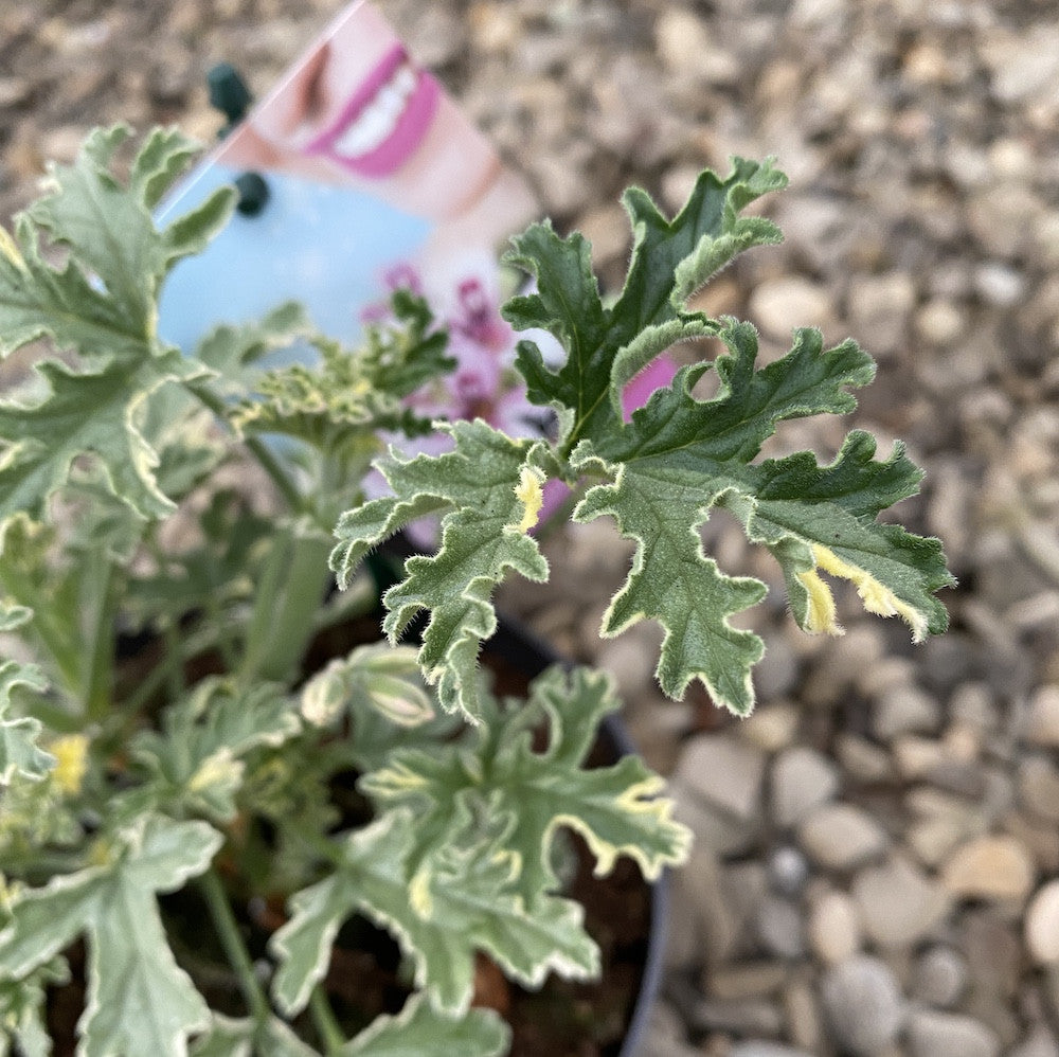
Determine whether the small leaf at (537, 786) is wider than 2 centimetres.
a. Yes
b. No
a.
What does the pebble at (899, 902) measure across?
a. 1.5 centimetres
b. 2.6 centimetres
a.
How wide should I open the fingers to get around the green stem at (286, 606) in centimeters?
0.8 centimetres.
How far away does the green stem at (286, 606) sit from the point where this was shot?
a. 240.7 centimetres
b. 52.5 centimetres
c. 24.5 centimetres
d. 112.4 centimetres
c.
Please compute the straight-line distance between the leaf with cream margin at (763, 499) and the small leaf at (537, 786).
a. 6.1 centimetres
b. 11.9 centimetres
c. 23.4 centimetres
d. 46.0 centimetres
a.
